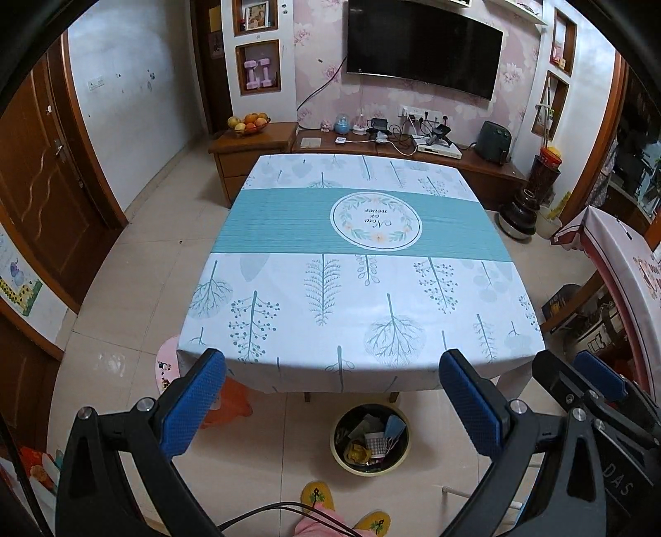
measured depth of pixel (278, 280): 42.9 cm
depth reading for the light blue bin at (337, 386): no light blue bin visible
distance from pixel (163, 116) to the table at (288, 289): 269.8 cm
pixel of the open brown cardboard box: open brown cardboard box not found
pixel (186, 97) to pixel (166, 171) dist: 100.7 cm
